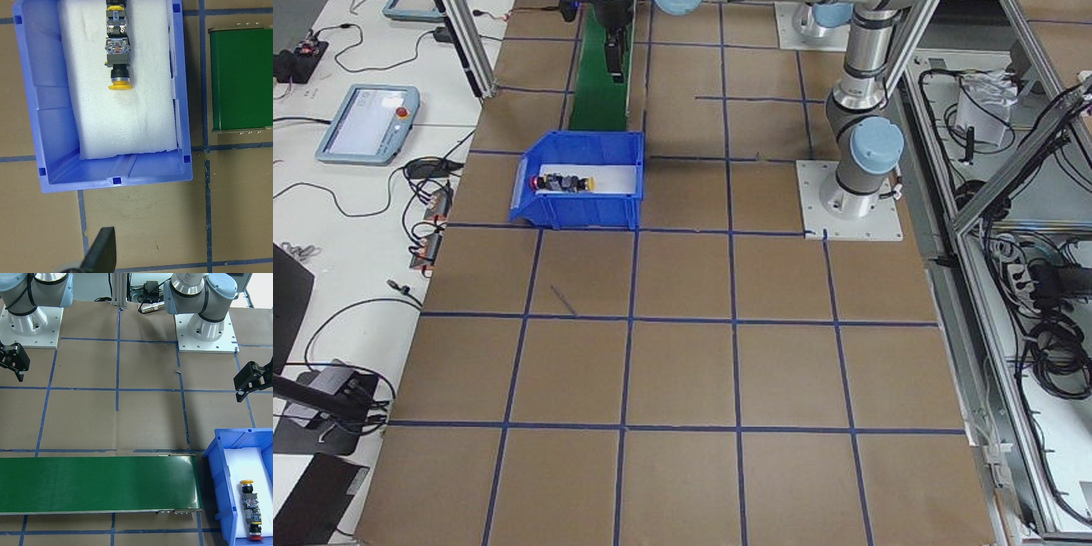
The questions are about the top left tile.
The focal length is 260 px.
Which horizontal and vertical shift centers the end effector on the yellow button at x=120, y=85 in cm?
9.5 cm left; 11.2 cm up

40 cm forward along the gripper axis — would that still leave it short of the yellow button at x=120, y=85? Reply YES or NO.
NO

